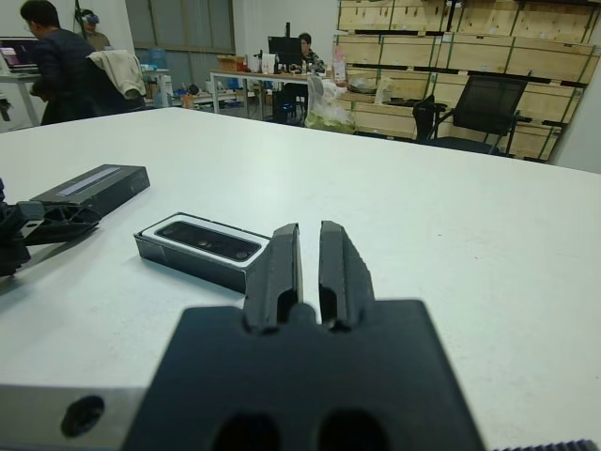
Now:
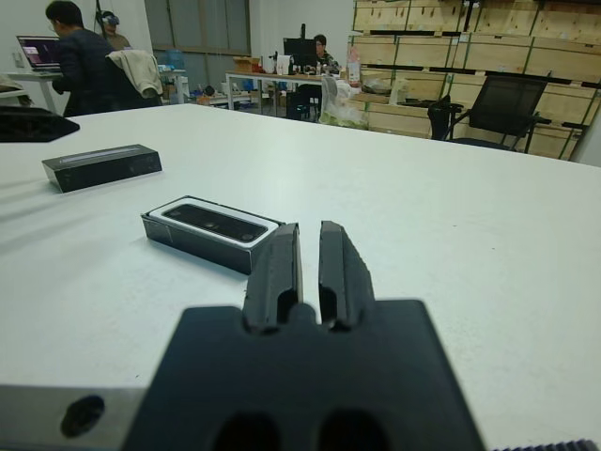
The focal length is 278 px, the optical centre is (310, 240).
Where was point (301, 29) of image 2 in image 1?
[286, 28]
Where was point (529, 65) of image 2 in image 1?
[510, 64]
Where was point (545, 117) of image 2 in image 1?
[525, 116]
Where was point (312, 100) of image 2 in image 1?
[298, 98]
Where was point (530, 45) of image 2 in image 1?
[511, 45]
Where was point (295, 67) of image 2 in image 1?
[280, 65]
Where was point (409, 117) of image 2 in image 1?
[395, 117]
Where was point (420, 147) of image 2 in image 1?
[405, 152]
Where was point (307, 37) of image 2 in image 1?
[292, 35]
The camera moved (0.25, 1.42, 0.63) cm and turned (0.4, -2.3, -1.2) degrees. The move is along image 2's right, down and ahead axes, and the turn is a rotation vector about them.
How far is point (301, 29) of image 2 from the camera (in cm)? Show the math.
In image 1: (286, 28)
Lens distortion: small
With the camera's turn undone = (286, 28) rotated by (-0.4, 2.3, 1.2) degrees = (302, 31)
Shift in y = 31 - 29 = 2 px, too small to triangulate
Depth by eye ≈ 362.7 cm
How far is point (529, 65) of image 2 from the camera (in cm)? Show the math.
In image 1: (510, 64)
Lens distortion: small
With the camera's turn undone = (510, 64) rotated by (-0.4, 2.3, 1.2) degrees = (530, 66)
Shift in x = 530 - 529 = 1 px, too small to triangulate
Depth by eye ≈ 196.4 cm
